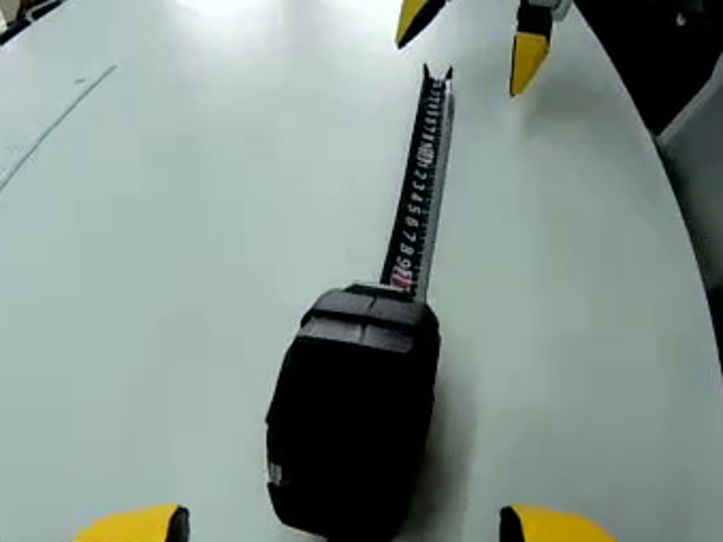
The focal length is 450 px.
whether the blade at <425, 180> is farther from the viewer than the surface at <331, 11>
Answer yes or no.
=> No.
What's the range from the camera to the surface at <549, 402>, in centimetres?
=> 18.9 centimetres.
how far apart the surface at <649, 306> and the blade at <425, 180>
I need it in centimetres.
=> 15.4 centimetres.
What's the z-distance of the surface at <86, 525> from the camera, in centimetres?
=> 15.6 centimetres.
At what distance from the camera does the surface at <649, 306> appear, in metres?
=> 0.218 metres.
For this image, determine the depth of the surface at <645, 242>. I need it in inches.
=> 9.7 inches.
